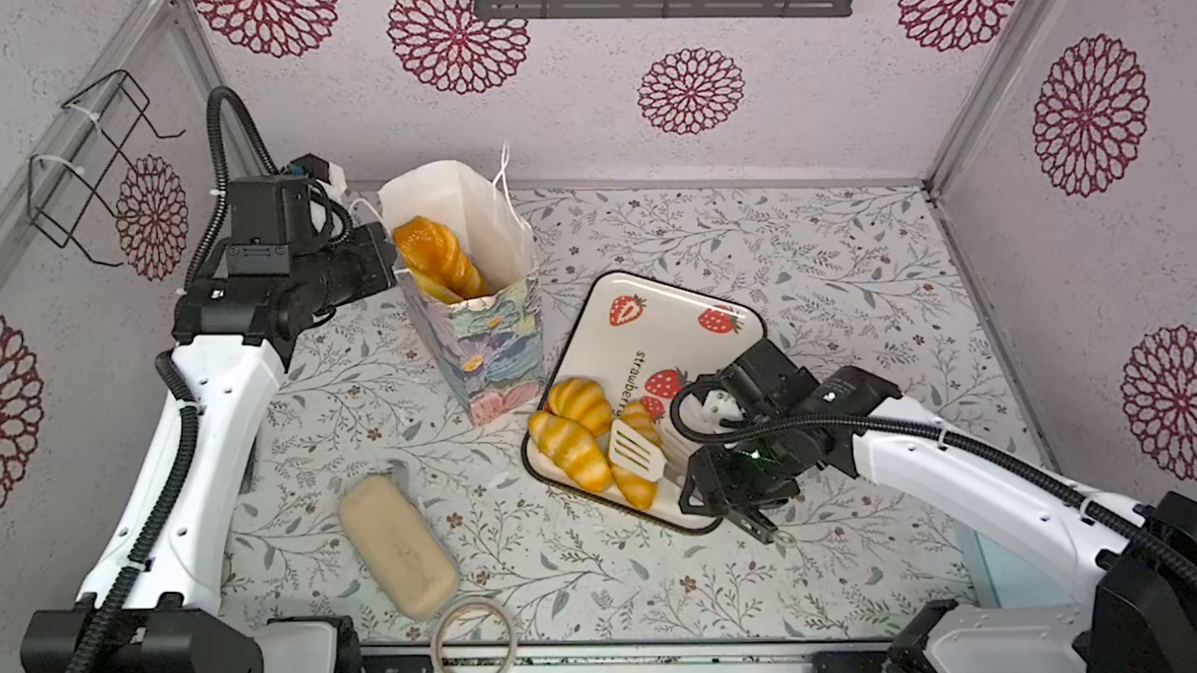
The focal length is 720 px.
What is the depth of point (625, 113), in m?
1.179
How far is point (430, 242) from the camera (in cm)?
92.7
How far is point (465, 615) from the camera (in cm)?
80.8
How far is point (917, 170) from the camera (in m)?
1.276
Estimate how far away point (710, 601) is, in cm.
82.1
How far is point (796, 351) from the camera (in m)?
1.037
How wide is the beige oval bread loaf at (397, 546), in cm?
8.6
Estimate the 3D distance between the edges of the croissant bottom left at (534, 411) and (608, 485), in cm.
13.0
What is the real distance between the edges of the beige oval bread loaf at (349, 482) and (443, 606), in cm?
18.5
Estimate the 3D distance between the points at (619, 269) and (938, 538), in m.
0.551
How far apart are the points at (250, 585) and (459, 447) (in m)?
0.283
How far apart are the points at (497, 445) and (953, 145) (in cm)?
89.9
